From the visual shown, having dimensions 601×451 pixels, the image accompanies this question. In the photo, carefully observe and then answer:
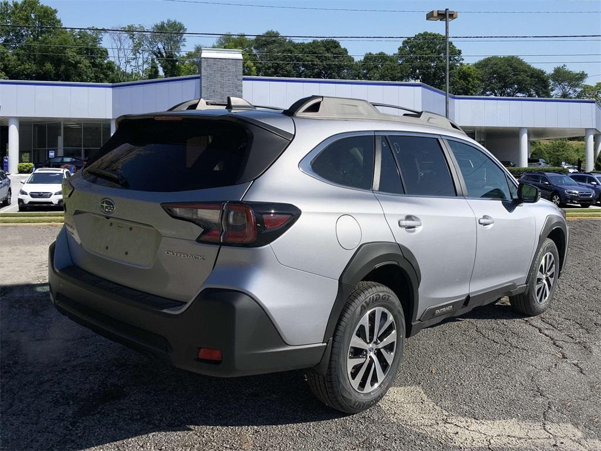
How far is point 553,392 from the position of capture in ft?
12.8

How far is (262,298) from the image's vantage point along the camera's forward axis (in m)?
2.79

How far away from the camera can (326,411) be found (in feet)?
11.4

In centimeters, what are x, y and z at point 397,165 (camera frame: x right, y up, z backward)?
(67, 42, -389)

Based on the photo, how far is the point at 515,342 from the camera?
4.94 metres

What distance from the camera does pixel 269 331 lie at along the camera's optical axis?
2.85 metres

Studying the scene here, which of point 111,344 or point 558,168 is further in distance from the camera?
point 558,168

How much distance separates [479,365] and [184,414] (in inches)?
91.4

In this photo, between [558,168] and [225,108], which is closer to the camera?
[225,108]

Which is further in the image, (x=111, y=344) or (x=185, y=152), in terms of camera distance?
(x=111, y=344)

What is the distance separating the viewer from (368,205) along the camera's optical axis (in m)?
3.42

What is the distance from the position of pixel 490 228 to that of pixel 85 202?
307cm

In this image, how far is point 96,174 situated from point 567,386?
11.8 feet

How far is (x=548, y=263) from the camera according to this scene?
18.8 feet

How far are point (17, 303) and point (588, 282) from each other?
6.82 m

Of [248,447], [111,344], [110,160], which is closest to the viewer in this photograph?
[248,447]

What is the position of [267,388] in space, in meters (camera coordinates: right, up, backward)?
(-0.22, -1.11, -3.81)

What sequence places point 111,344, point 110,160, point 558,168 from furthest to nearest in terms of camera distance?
point 558,168 → point 111,344 → point 110,160

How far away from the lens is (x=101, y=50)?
262ft

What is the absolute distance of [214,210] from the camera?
2854 millimetres

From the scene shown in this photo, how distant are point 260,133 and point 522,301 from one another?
12.0ft

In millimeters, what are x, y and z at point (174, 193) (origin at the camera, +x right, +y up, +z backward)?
(-683, 173, -3004)

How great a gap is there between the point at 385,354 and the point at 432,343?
140cm
